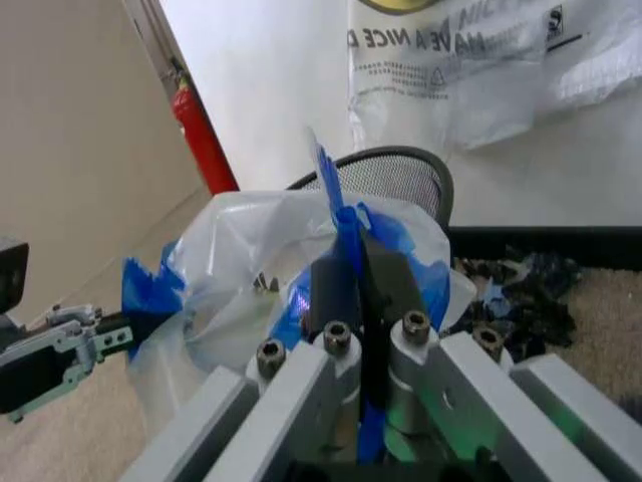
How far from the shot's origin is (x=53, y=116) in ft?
5.817

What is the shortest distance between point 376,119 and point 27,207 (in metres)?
2.148

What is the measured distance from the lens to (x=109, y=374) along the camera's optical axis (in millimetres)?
954

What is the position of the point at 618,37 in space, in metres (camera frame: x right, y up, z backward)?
(0.295, 0.150, -0.317)

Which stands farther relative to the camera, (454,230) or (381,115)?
(454,230)

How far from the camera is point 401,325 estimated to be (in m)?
0.088

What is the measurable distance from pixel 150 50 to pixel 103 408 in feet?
6.386

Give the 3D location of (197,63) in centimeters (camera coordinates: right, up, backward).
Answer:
(-32.7, 36.0, -87.5)

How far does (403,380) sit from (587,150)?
1.511ft

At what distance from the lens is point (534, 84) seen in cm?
35.5

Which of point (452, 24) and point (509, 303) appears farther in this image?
point (509, 303)

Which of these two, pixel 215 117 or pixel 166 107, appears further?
pixel 166 107

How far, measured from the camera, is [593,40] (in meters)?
0.326

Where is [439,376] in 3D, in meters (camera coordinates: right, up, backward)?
(0.029, -0.024, -0.076)

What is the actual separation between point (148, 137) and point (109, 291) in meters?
0.860

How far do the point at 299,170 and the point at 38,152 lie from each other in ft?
5.806

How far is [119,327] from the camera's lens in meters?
0.266

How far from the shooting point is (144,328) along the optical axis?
270 millimetres

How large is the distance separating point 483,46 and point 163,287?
381 mm

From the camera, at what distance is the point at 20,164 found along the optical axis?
170.7 cm

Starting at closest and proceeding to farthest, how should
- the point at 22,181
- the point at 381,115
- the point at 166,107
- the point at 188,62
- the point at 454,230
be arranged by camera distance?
the point at 381,115, the point at 454,230, the point at 188,62, the point at 22,181, the point at 166,107

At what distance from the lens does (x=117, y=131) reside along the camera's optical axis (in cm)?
197.5

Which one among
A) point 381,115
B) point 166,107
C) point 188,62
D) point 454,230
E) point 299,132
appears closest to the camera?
point 381,115
